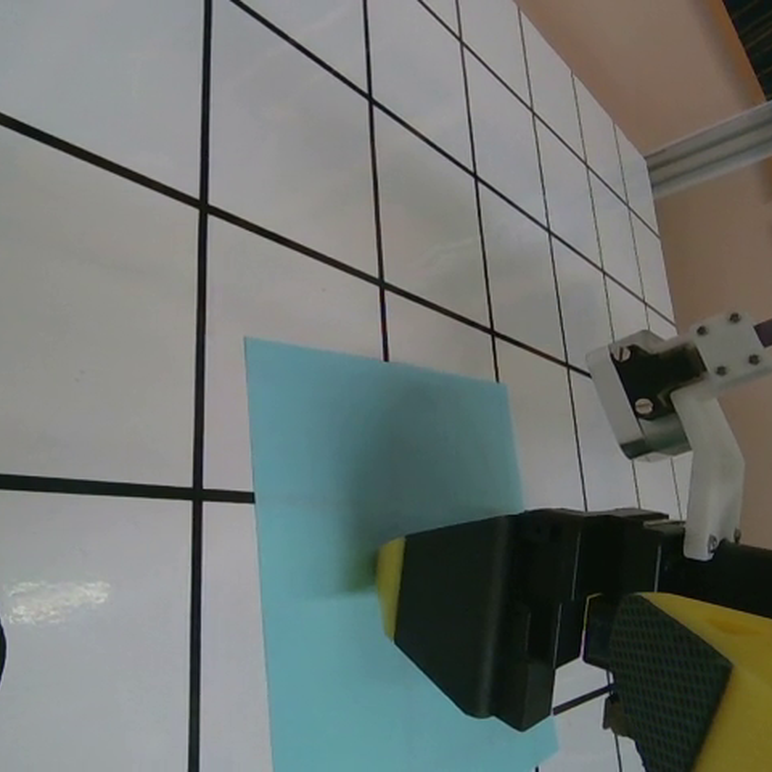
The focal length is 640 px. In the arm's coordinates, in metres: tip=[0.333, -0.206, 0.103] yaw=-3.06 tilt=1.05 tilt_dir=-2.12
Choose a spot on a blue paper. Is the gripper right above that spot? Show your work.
Blue paper: at (373, 451)
Where the gripper would land: (33, 611)
Offset right in the picture ≈ 0.133 m
Offset up in the picture ≈ 0.061 m
Picture right, in the arm's axes = (cos(yaw), sin(yaw)) = (cos(-3.06), sin(-3.06)) = (-0.997, -0.082)
Picture up, in the arm's axes = (-sin(yaw), cos(yaw)) = (0.082, -0.997)
Move = offset right × picture right + offset up × picture up = 0.133 × (-0.997, -0.082) + 0.061 × (0.082, -0.997) = (-0.128, -0.072) m
Goal = tip + move = (0.333, -0.206) + (-0.128, -0.072) = (0.205, -0.278) m
Distance to move = √((-0.128)² + (-0.072)²) = 0.147 m
Lined up (within 0.02 m)? 0.147 ≥ 0.02, so no
